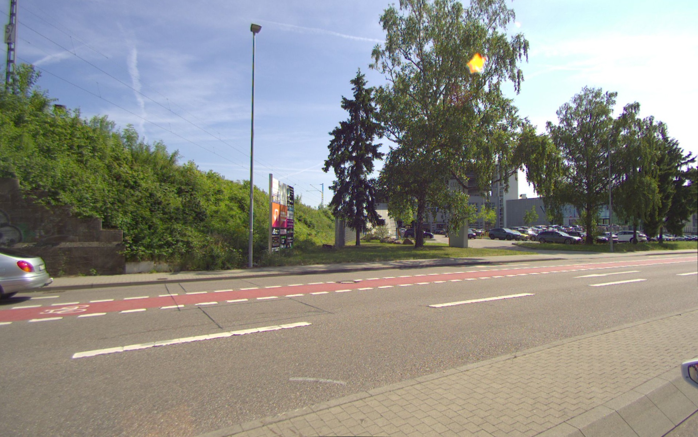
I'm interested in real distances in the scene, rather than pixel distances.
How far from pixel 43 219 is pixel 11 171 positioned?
1693 mm

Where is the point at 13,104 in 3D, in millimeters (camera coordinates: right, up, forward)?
(-13996, 4639, 14802)

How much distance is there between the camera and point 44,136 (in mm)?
14117

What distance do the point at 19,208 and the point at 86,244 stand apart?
2.19 meters

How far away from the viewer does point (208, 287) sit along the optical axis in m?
10.6

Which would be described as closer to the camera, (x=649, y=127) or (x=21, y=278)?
(x=21, y=278)

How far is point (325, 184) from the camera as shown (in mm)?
29146

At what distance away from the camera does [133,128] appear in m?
21.5

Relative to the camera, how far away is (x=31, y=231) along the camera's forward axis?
39.6 ft

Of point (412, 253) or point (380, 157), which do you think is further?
point (380, 157)

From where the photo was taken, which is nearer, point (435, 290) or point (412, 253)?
point (435, 290)

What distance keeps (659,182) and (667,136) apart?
952 cm

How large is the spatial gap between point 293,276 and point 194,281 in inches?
130

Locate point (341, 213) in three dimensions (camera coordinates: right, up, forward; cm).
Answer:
(-72, 55, 2674)

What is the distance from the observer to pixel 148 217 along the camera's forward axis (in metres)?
14.8

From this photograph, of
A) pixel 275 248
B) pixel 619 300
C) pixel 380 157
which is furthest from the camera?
pixel 380 157

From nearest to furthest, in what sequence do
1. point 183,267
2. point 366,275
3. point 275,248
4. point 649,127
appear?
point 366,275 < point 183,267 < point 275,248 < point 649,127

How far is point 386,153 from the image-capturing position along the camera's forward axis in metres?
25.5

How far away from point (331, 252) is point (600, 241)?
3042 centimetres

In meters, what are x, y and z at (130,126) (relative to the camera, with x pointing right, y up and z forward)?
(-13.15, 5.39, 21.32)

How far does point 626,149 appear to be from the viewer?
3203cm

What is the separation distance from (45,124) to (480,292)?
17.7m

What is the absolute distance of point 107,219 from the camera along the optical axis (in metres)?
13.5
